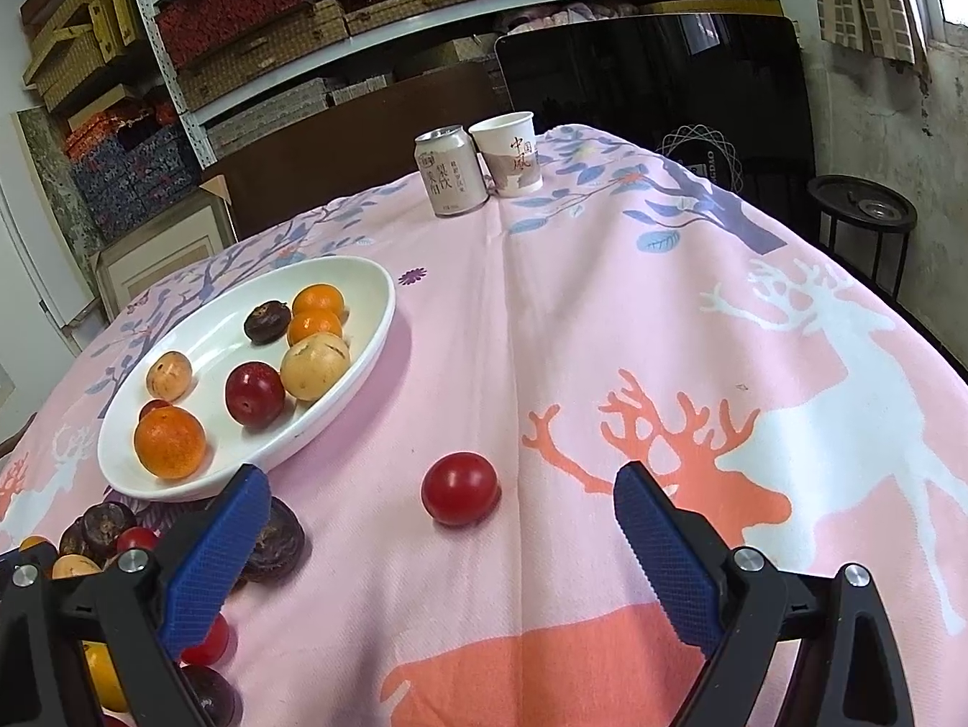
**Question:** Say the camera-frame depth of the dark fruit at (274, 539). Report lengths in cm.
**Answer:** 17.0 centimeters

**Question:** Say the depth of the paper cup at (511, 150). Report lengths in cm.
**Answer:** 42.8 centimeters

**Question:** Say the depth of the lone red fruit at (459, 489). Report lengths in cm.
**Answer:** 16.5 centimeters

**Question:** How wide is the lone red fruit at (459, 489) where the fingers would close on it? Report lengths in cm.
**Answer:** 3.1 centimeters

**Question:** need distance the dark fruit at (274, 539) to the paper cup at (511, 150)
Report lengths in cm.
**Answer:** 41.1 centimeters

